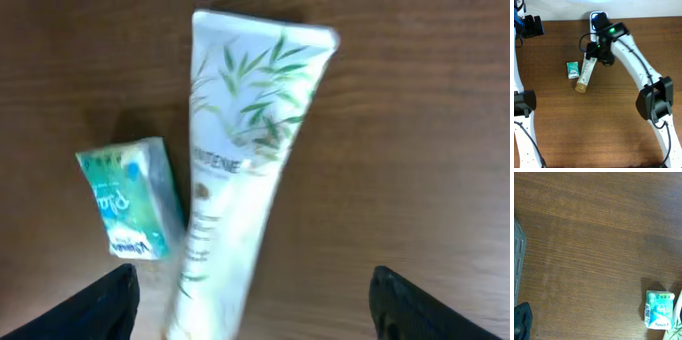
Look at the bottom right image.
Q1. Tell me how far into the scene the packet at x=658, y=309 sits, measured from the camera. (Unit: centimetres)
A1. I'd estimate 29.8 cm.

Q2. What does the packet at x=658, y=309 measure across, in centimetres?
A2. Probably around 5.3 cm.

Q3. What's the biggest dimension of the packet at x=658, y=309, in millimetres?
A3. Roughly 77 mm.

